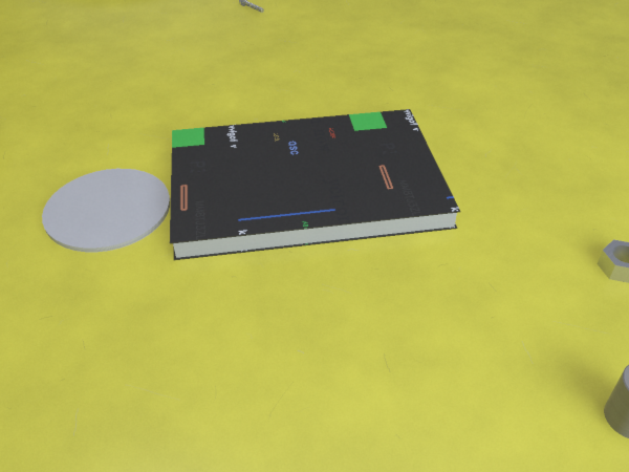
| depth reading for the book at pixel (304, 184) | 47.5 centimetres. |
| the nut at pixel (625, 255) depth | 43.2 centimetres. |
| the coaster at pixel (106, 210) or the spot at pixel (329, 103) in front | The coaster at pixel (106, 210). |
